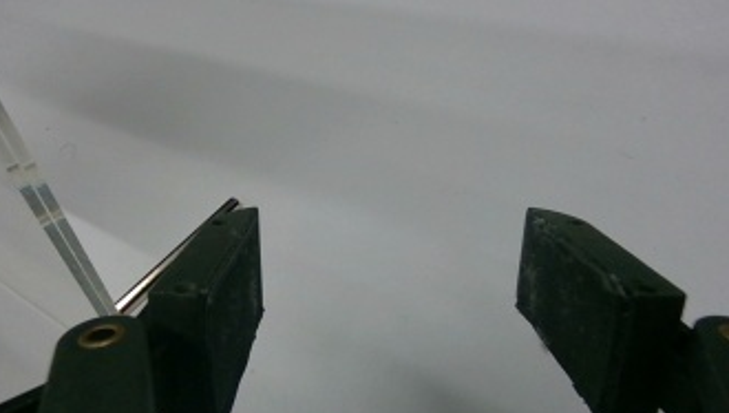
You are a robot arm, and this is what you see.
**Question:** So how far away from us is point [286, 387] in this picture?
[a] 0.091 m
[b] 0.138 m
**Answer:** b

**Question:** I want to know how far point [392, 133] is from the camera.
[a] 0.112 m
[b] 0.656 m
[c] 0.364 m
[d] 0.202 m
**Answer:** d

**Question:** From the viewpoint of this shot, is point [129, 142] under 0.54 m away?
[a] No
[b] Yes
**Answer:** b

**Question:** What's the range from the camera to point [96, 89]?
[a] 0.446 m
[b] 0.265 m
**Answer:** b

